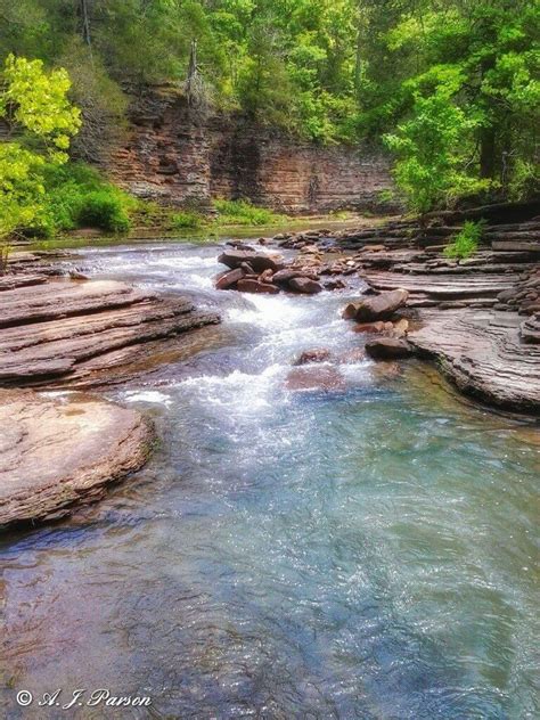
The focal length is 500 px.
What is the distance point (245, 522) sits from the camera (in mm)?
4547

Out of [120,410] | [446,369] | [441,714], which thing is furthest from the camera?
[446,369]

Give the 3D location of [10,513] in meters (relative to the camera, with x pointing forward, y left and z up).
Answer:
(4.29, 2.24, -1.33)

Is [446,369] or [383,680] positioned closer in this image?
[383,680]

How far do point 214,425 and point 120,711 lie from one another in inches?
148

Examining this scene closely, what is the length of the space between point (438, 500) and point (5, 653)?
3712 mm

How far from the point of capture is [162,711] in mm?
2795

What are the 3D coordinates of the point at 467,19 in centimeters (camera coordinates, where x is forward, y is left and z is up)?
(1454, -580, 998)

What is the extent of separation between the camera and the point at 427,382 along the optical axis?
7609 mm

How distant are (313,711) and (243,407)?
14.2 feet

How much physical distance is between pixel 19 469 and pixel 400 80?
1314 inches

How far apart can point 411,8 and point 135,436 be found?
32.0m

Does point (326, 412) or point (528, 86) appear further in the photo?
point (528, 86)

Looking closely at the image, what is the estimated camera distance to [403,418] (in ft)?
21.2

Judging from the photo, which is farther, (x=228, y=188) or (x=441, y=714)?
(x=228, y=188)

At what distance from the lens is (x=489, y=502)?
15.5 ft

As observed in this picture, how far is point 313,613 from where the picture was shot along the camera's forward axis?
3545mm

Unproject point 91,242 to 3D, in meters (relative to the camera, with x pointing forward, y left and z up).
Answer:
(20.78, 7.48, 4.94)

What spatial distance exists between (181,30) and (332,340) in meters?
29.1

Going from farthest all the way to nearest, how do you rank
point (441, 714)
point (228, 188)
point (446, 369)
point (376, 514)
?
point (228, 188)
point (446, 369)
point (376, 514)
point (441, 714)

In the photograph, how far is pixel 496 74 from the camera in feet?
42.0

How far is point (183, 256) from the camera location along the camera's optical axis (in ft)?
56.7

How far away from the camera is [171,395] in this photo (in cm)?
726
